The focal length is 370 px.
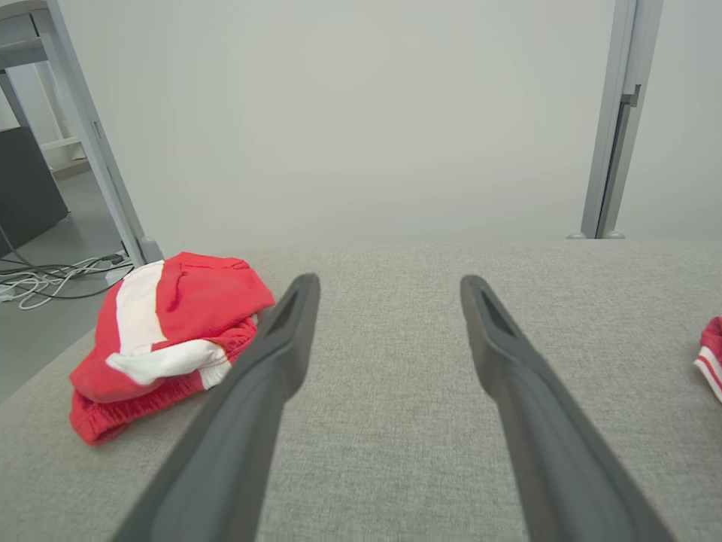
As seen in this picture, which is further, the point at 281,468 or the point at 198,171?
the point at 198,171

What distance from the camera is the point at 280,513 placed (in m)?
0.190

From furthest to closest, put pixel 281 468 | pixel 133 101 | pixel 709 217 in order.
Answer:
1. pixel 133 101
2. pixel 709 217
3. pixel 281 468

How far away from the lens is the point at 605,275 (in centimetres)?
31.9

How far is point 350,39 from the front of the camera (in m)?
0.601

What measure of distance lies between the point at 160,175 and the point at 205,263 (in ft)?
1.667

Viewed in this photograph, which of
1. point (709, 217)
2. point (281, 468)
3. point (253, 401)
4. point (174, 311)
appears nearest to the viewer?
point (253, 401)

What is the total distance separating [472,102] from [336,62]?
244 millimetres

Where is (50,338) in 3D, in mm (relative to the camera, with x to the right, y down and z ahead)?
(-868, 189, 1093)

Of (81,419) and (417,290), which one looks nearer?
(81,419)

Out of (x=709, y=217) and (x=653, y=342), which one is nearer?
(x=653, y=342)

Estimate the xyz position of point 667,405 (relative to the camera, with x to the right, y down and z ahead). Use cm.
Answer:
(17.9, 7.9, 19.4)

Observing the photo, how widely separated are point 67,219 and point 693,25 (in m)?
2.486

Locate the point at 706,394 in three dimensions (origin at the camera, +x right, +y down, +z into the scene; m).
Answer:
(0.207, 0.075, 0.194)

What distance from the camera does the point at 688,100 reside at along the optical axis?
51.9 centimetres

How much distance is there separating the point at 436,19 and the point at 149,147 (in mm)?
629

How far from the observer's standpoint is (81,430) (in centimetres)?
23.5

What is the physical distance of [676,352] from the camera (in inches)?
8.82

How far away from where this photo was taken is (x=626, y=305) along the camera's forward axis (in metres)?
0.274

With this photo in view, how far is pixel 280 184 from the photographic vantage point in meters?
0.771

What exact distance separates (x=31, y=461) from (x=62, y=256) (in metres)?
1.643

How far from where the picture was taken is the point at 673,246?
0.354 meters

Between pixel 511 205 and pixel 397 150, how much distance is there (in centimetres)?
24.1
